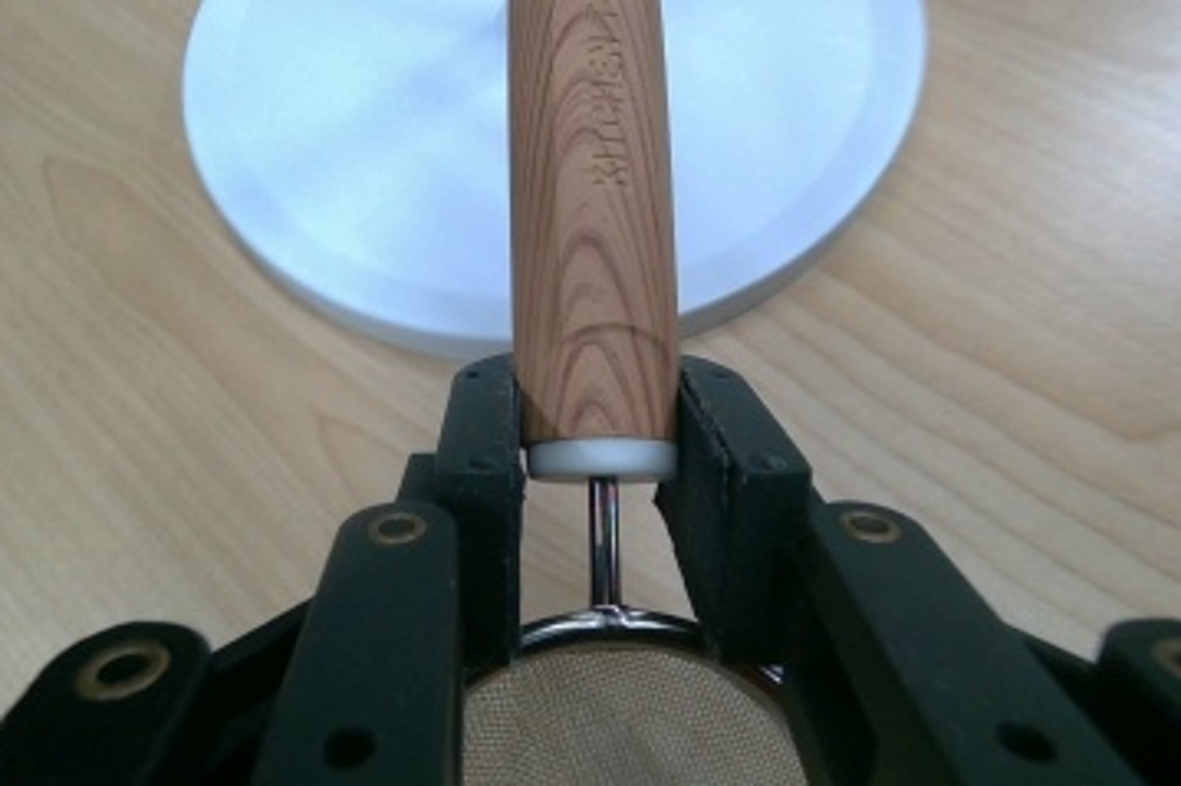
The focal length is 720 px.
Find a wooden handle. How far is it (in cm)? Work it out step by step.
Location: (590, 93)
Endpoints: (515, 225), (669, 222)
Apparent size = √((669 − 515)² + (225 − 222)²) = 154 px
Actual size ≈ 2.2 cm
Distance = focal length × actual size ÷ apparent size = 720 × 2.2 ÷ 154 = 10.3 cm
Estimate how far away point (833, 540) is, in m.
0.070
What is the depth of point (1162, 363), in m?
0.163
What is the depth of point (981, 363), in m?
0.166
